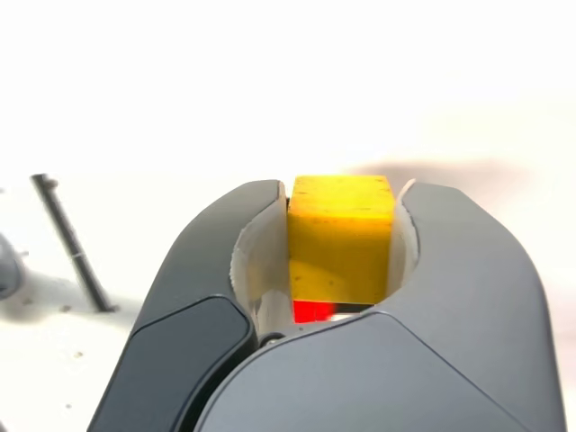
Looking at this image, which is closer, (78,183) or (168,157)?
(168,157)

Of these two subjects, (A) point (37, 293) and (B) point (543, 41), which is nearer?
(B) point (543, 41)

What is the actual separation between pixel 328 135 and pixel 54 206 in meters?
0.253

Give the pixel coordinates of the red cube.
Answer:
(312, 311)

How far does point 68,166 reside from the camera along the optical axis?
289 mm

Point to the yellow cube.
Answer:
(341, 238)

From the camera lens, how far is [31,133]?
0.932 feet

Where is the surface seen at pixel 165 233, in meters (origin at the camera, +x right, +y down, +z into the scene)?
(-0.101, 0.014, 0.295)

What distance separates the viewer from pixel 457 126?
8.16 inches

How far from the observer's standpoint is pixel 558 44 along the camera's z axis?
18.0cm

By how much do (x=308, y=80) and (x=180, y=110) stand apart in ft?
0.304

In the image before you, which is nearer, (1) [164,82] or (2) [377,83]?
(2) [377,83]

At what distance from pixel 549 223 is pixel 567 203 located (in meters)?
0.015

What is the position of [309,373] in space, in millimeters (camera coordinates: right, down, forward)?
(4, 25, 55)

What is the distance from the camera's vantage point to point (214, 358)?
0.063 m

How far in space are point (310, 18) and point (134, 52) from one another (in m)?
0.121

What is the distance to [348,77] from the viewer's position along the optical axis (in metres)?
0.211

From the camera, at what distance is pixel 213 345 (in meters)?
0.065

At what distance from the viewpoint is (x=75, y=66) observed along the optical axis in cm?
25.0
